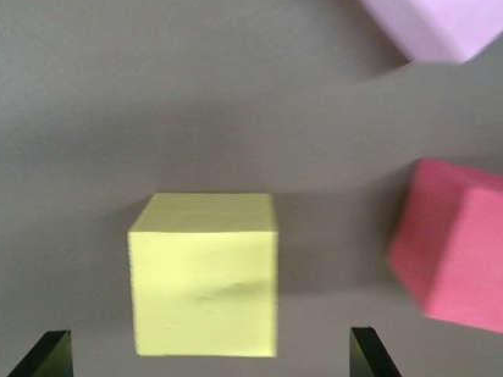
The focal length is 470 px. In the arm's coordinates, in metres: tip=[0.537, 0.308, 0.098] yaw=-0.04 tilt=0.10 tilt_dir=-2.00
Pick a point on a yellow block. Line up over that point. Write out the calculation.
Yellow block: pixel (203, 248)
Spot straight below the gripper: (219, 284)
Gap right in the picture: about -0.007 m
Gap up in the picture: about 0.017 m
Picture right, in the arm's axes = (cos(yaw), sin(yaw)) = (cos(-0.04), sin(-0.04)) = (0.999, -0.040)
Picture up, in the arm's axes = (-sin(yaw), cos(yaw)) = (0.040, 0.999)
Move = gap right * picture right + gap up * picture up = -0.007 * (0.999, -0.040) + 0.017 * (0.040, 0.999) = (-0.006, 0.017) m
Target = tip + move = (0.537, 0.308) + (-0.006, 0.017) = (0.531, 0.325) m
Length of the move = sqrt((-0.006)^2 + 0.017^2) = 0.018 m
Lined up already (within 0.02 m)? 0.018 < 0.02, so yes
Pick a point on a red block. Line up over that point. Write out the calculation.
Red block: pixel (492, 254)
Spot straight below the gripper: (219, 284)
Gap right in the picture: about 0.118 m
Gap up in the picture: about 0.013 m
Picture right, in the arm's axes = (cos(yaw), sin(yaw)) = (cos(-0.04), sin(-0.04)) = (0.999, -0.040)
Picture up, in the arm's axes = (-sin(yaw), cos(yaw)) = (0.040, 0.999)
Move = gap right * picture right + gap up * picture up = 0.118 * (0.999, -0.040) + 0.013 * (0.040, 0.999) = (0.118, 0.008) m
Target = tip + move = (0.537, 0.308) + (0.118, 0.008) = (0.655, 0.316) m
Length of the move = sqrt(0.118^2 + 0.008^2) = 0.118 m
Lined up already (within 0.02 m)? 0.118 >= 0.02, so no
